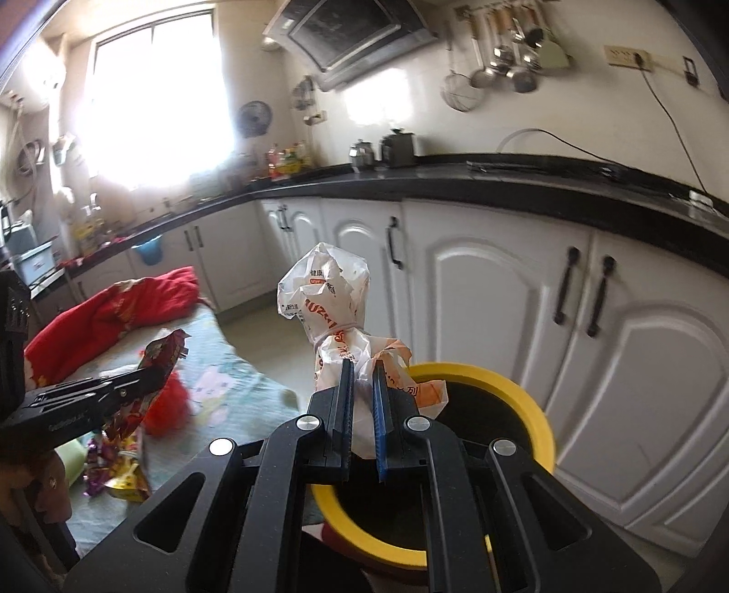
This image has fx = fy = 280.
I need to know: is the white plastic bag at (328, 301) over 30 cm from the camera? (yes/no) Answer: no
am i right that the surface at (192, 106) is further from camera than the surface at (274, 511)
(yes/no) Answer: yes
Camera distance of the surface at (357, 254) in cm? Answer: 82.0 cm
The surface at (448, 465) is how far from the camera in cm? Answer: 5.8 cm
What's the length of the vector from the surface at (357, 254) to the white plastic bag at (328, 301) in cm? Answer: 65.6 cm
